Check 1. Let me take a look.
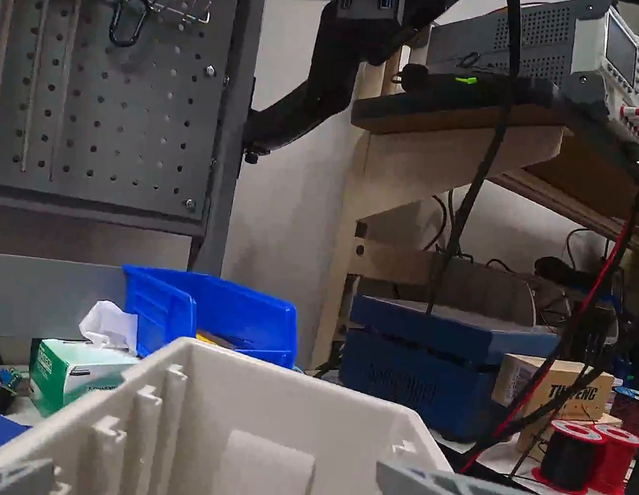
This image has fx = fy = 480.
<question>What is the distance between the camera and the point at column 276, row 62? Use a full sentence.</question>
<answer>The z-distance from the camera to the point at column 276, row 62 is 65.3 cm.</answer>
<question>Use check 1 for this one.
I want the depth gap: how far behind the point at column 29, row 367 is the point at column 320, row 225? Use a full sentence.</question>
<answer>The difference in camera distance, the point at column 320, row 225 minus the point at column 29, row 367, is 39.2 cm.</answer>
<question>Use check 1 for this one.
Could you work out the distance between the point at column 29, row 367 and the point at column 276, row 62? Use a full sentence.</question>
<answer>distance from the point at column 29, row 367 to the point at column 276, row 62 is roughly 48.8 cm</answer>
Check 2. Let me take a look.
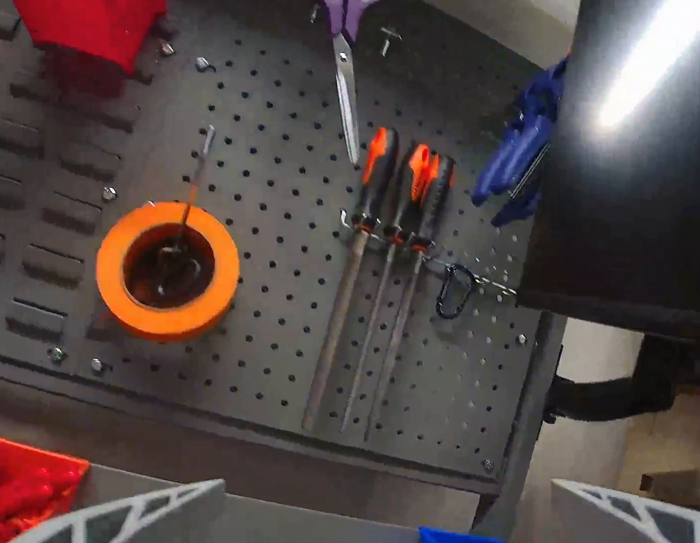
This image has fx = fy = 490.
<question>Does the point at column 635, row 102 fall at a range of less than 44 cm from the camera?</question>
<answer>yes</answer>
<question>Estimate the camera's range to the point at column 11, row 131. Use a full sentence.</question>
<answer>The range from the camera to the point at column 11, row 131 is 43.9 cm.</answer>
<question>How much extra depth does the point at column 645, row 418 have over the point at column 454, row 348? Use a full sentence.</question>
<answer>Measured from the camera, the point at column 645, row 418 sits behind the point at column 454, row 348 by 16.0 cm.</answer>
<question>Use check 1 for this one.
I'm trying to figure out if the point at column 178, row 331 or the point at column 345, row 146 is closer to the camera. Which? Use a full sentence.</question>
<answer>Of the two, the point at column 178, row 331 and the point at column 345, row 146, the one nearest the camera is the point at column 178, row 331.</answer>
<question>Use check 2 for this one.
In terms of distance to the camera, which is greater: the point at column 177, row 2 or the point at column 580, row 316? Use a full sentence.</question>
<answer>Of the point at column 177, row 2 and the point at column 580, row 316, the camera is farther from the point at column 177, row 2.</answer>
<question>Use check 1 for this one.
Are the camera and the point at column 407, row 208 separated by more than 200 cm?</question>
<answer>no</answer>
